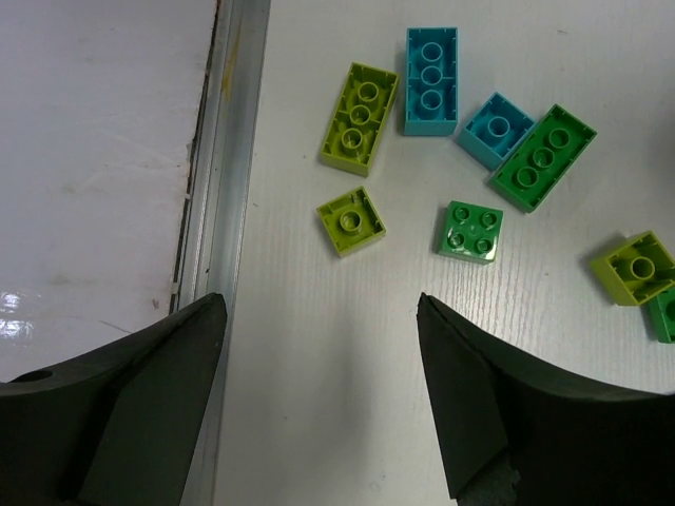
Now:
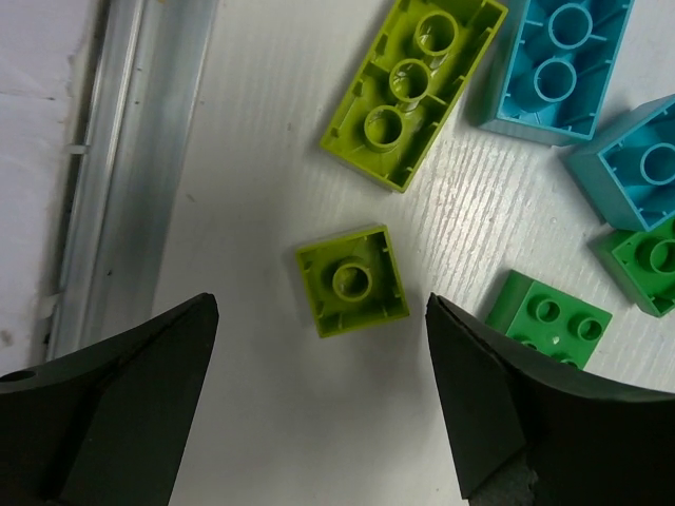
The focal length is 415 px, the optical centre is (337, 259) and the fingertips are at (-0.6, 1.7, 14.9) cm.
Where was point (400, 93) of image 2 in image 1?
[357, 122]
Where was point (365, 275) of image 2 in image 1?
[357, 214]
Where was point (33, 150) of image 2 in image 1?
[169, 193]
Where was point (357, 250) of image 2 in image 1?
[350, 202]
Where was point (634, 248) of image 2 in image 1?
[510, 178]
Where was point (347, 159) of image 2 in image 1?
[336, 158]
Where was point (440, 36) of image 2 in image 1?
[370, 93]
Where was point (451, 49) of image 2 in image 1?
[377, 98]
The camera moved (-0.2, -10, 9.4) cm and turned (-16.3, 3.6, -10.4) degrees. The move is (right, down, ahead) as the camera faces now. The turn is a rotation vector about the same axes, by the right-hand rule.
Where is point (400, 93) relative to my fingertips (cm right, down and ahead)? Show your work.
Same point in image 1: (357, 122)
Lens distortion: small
Corrected for the turn = (357, 122) rotated by (16.3, -3.6, 10.4) degrees = (372, -21)
Disparity in y = -21 − 93 = -114 px
Pixels from centre = -21 − 259 = -280 px
Depth = (focal length × move down − pixels from centre × move ahead) / disparity = (415 × (-10) − (-280) × 9.4) / (-114) = (-4150 − (-2632)) / (-114) = -1518 / (-114) = 13.3 cm
Right of the camera = (x − centre x) × depth / focal length = (400 − 337) × 13.3 / 415 = 2.0 cm
Down from the camera = (y − centre y) × depth / focal length = (93 − 259) × 13.3 / 415 = -5.3 cm
From the fingertips = (right, down, depth) − fingertips = (2.0, -5.3, 13.3) − (-0.6, 1.7, 14.9) = (2.6, -7.0, -1.6) cm
Between the fingers? no
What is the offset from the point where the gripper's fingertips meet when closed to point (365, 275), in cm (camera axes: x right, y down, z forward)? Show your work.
Same point in image 1: (357, 214)
Lens distortion: small
Corrected for the turn = (357, 214) rotated by (16.3, -3.6, 10.4) degrees = (351, 90)
Disparity in y = 90 − 275 = -185 px
Pixels from centre = 90 − 259 = -169 px
Depth = (focal length × move down − pixels from centre × move ahead) / disparity = (415 × (-10) − (-169) × 9.4) / (-185) = (-4150 − (-1588.6)) / (-185) = -2561.4 / (-185) = 13.8 cm
Right of the camera = (x − centre x) × depth / focal length = (365 − 337) × 13.8 / 415 = 0.9 cm
Down from the camera = (y − centre y) × depth / focal length = (275 − 259) × 13.8 / 415 = 0.5 cm
From the fingertips = (right, down, depth) − fingertips = (0.9, 0.5, 13.8) − (-0.6, 1.7, 14.9) = (1.5, -1.2, -1.1) cm
Between the fingers? maybe
